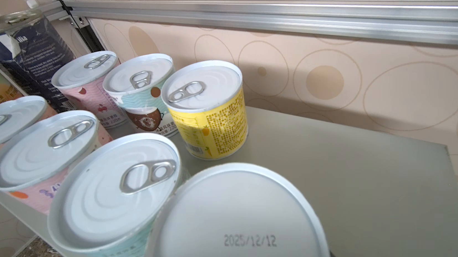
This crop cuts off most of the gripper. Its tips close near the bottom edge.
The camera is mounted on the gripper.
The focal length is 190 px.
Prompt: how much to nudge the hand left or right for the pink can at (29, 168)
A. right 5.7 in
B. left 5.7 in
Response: B

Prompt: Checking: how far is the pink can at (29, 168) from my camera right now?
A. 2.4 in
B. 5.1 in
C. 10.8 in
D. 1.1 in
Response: B

